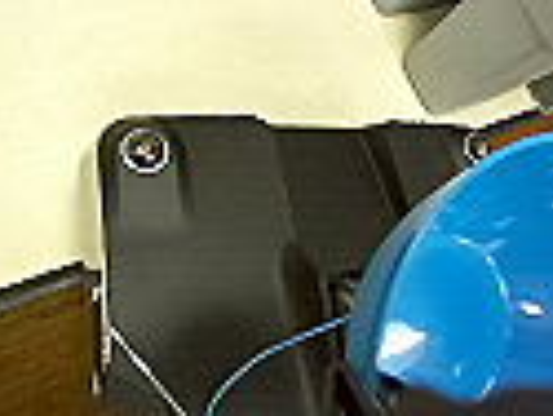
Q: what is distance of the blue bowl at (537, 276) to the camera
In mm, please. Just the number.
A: 196
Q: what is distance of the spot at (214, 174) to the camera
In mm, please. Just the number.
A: 510
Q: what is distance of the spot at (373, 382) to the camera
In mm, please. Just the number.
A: 130
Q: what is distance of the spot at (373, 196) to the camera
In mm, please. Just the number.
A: 627
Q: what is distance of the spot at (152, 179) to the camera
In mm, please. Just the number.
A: 484
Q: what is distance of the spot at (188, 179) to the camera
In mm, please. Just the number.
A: 498
